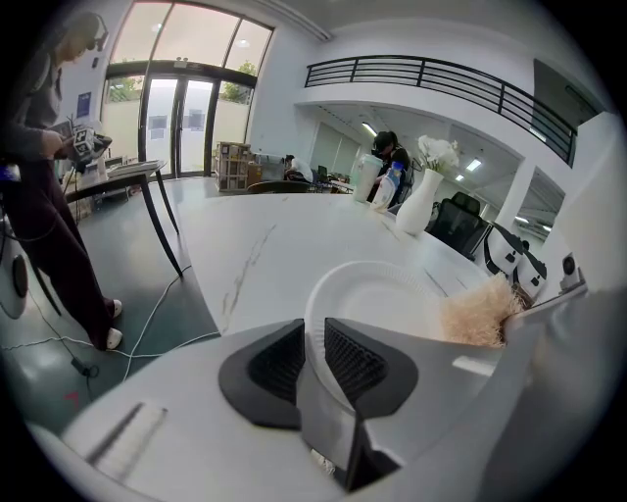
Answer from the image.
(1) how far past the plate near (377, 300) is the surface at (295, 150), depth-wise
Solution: 394 cm
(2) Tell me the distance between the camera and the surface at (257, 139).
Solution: 321 cm
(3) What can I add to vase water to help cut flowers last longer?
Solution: A little flower food.
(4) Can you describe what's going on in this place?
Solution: This is a bright indoor space with white walls, tall glass doors and an upper level overlooking the room. A gripper is held over a white table with a plate and a vase of flowers on it. A person stands at another table on the left, and more people are further back.
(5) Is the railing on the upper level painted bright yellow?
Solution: No, the railing up there is black.
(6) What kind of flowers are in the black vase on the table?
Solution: The vase is actually white, and it holds white flowers.
